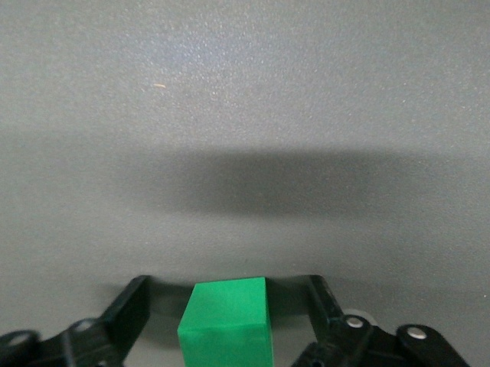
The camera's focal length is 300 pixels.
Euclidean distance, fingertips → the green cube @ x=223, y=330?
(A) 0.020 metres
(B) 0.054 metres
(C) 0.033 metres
B
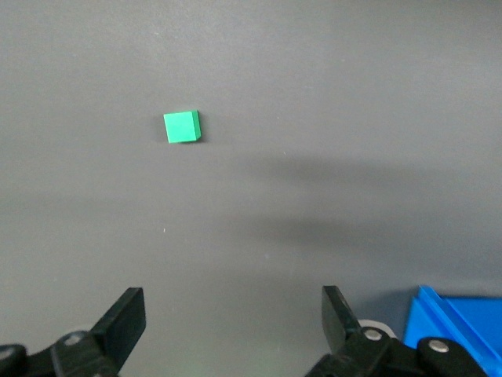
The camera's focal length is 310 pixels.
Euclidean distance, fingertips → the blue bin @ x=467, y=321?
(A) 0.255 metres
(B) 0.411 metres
B
